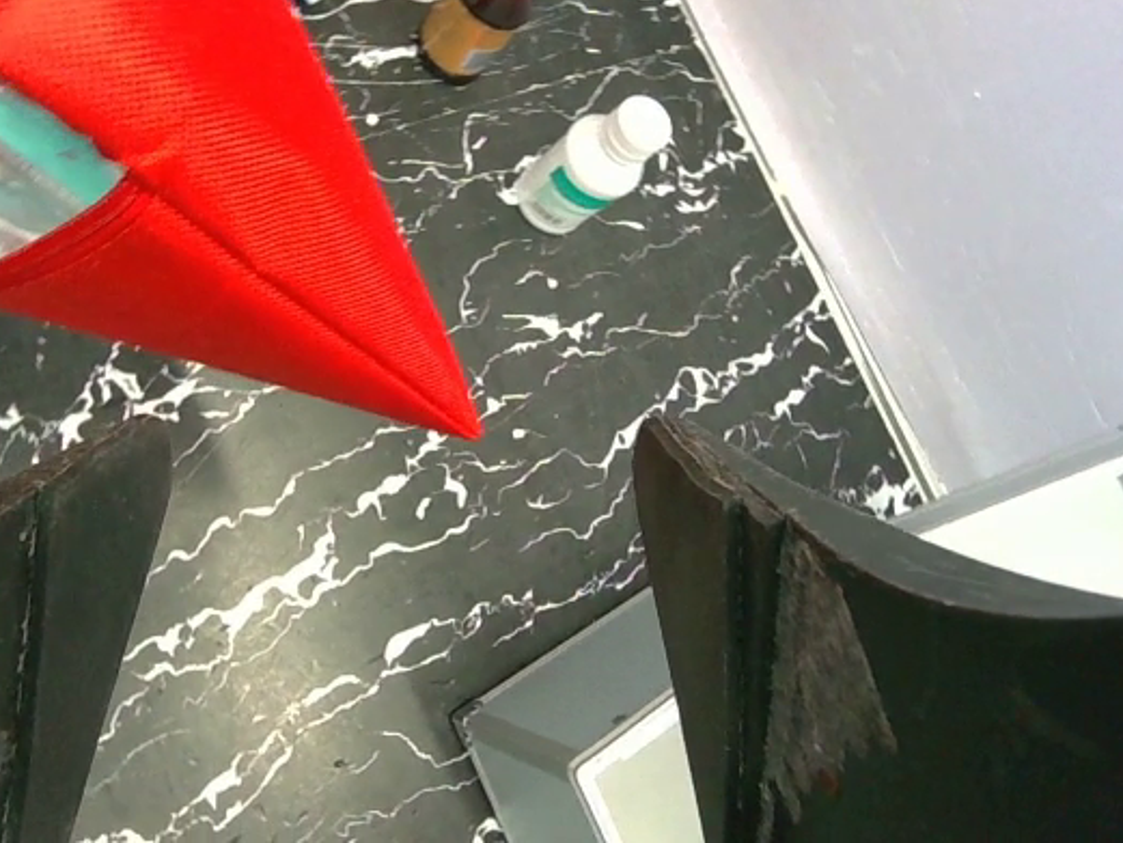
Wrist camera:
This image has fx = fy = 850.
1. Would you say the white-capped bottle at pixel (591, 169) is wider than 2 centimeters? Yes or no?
Yes
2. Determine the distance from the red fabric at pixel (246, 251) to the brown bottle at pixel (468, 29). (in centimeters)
About 33.5 centimeters
